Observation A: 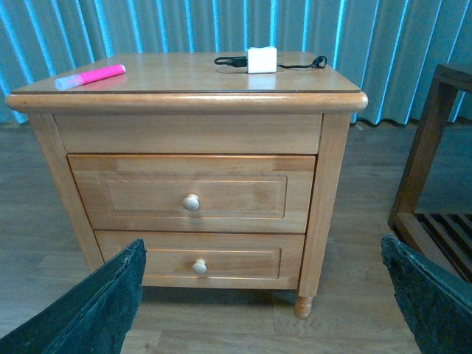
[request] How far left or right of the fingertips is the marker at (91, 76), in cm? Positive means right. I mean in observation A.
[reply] -22.4
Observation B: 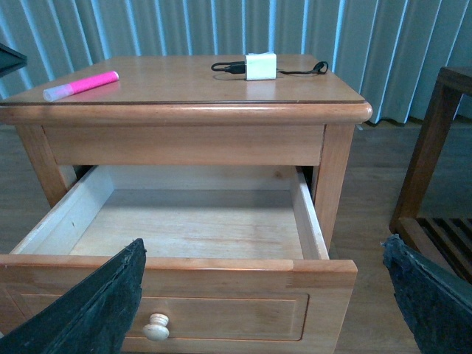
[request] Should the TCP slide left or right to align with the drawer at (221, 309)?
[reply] left
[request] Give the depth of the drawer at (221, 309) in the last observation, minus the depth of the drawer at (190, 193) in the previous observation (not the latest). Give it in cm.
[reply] -18.2
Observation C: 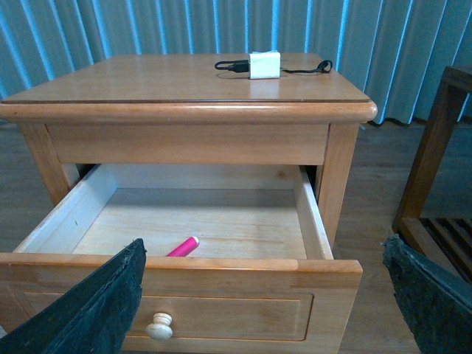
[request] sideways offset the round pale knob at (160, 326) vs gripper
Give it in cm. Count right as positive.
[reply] -8.1
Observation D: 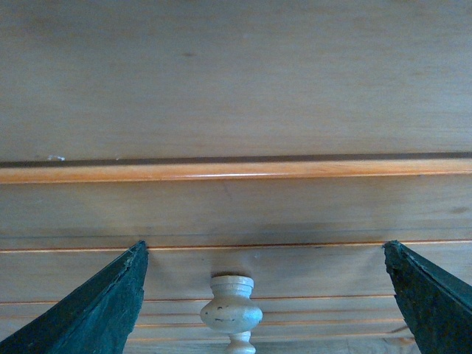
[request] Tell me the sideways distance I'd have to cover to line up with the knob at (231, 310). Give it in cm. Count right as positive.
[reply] -1.0
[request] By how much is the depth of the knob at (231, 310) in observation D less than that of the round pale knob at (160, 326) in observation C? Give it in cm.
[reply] 16.6
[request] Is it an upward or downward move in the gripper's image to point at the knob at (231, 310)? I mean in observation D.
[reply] down
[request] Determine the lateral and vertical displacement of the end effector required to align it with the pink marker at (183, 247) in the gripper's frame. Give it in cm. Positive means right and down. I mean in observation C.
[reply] (-8.3, 21.4)
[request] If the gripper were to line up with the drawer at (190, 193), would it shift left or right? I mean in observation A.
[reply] left
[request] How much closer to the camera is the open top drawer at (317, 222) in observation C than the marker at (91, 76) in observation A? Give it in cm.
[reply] 7.2
